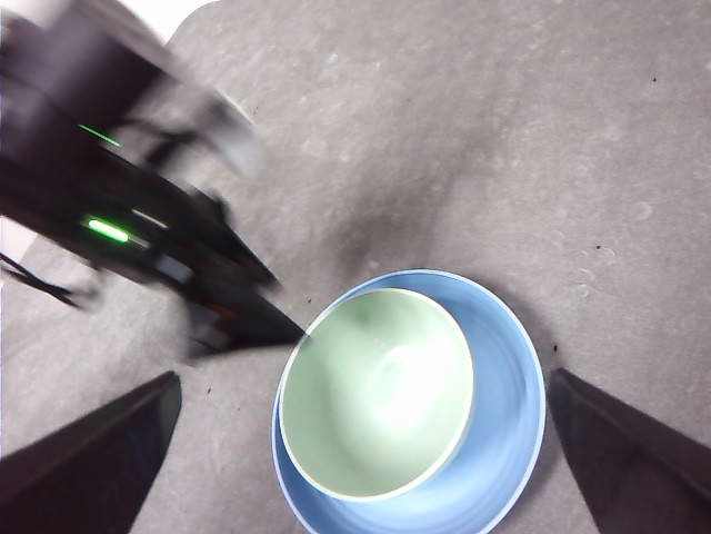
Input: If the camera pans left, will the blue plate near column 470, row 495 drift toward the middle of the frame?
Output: No
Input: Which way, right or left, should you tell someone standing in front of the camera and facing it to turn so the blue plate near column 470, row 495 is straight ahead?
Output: Left
